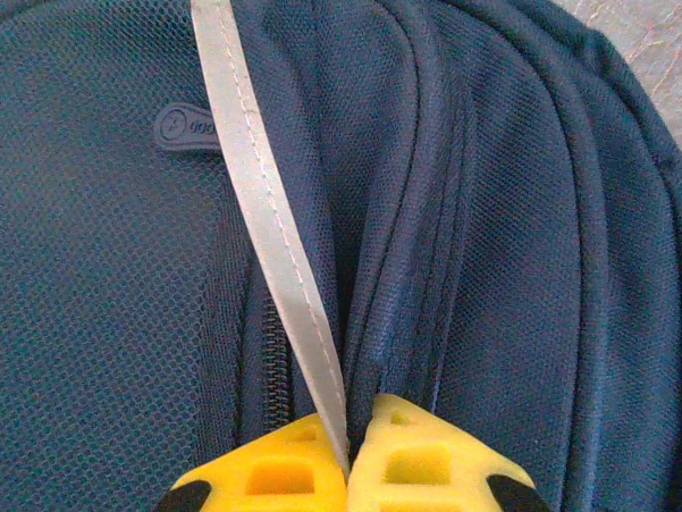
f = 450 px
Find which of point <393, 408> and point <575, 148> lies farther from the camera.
Point <575, 148>.
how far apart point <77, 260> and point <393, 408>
Around 9.2 centimetres.
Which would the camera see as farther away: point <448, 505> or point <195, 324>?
Point <195, 324>.
